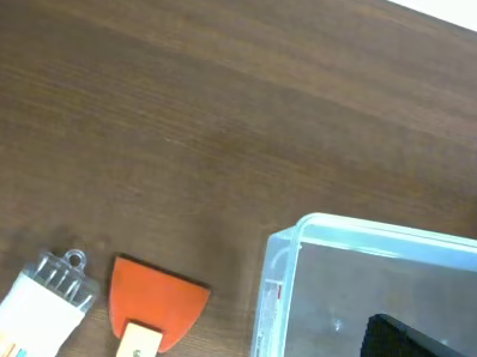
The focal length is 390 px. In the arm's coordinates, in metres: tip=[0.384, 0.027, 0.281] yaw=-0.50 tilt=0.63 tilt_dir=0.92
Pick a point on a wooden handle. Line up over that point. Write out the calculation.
Wooden handle: pixel (139, 344)
Where the gripper would land: (147, 283)
Gap right in the picture ~ -0.005 m
Gap up in the picture ~ -0.055 m
Picture right, in the arm's axes = (cos(yaw), sin(yaw)) = (cos(-0.50), sin(-0.50)) = (0.878, -0.479)
Picture up, in the arm's axes = (-sin(yaw), cos(yaw)) = (0.479, 0.878)
Move = gap right * picture right + gap up * picture up = -0.005 * (0.878, -0.479) + (-0.055) * (0.479, 0.878) = (-0.031, -0.046) m
Goal = tip + move = (0.384, 0.027) + (-0.031, -0.046) = (0.353, -0.019) m
Length of the move = sqrt((-0.031)**2 + (-0.046)**2) = 0.055 m
Lined up before moving (within 0.02 m)? 0.055 >= 0.02, so no
